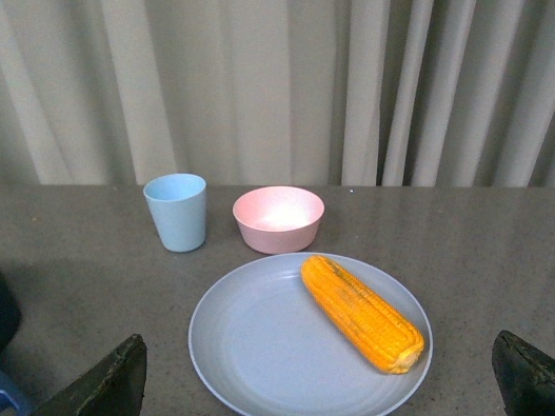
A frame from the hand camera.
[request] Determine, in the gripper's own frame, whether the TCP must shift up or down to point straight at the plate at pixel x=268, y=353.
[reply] Down.
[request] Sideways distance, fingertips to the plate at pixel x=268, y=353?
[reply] Left: 2.4 cm.
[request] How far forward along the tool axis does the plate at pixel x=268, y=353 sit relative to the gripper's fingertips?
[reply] Roughly 22.0 cm.
